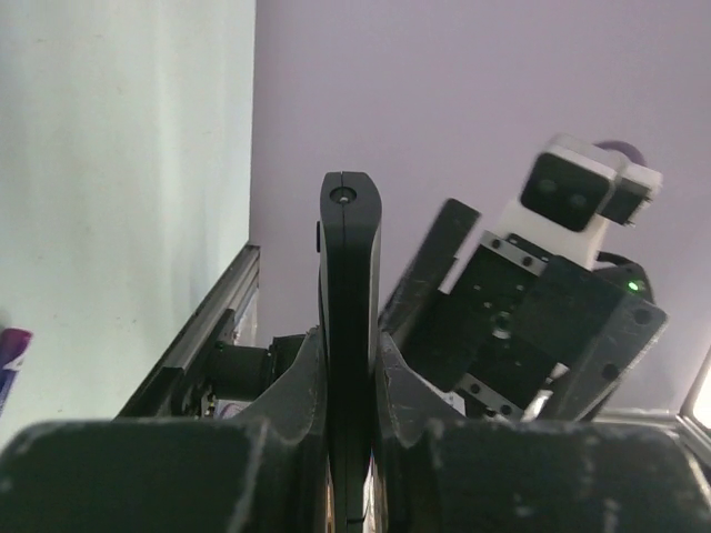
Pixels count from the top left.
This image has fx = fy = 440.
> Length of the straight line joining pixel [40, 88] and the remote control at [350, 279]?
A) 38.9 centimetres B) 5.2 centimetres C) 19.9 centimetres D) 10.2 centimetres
C)
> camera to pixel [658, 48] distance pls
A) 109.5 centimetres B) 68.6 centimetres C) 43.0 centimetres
B)
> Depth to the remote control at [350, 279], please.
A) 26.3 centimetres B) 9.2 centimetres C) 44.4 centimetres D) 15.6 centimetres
B)
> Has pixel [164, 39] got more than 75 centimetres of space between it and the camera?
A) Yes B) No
B)
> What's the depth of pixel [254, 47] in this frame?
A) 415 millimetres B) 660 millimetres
B)
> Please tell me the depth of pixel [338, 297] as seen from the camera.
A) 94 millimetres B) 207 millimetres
A)
